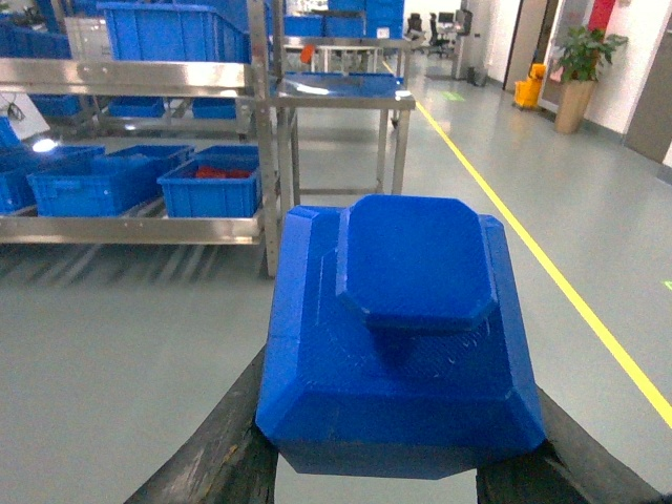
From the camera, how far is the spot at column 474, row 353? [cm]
I'd estimate 6.8 centimeters.
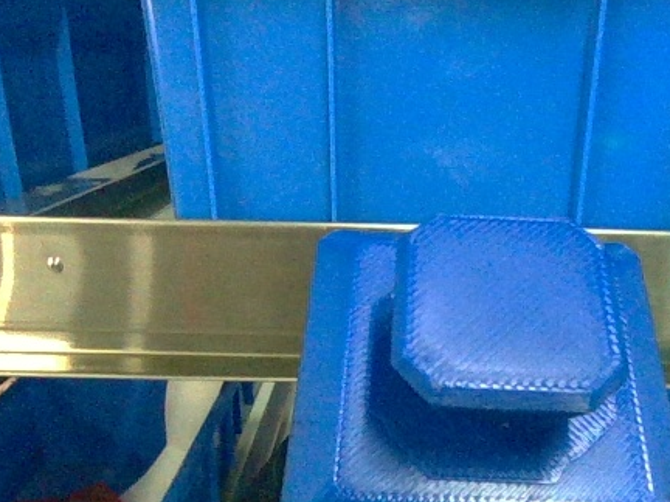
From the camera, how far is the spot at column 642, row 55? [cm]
I'd estimate 30.6 centimeters.
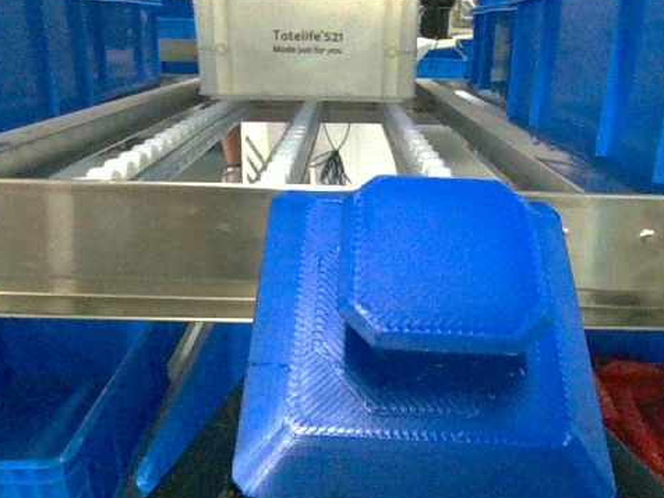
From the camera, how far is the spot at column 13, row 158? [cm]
I'd estimate 48.7 centimeters.
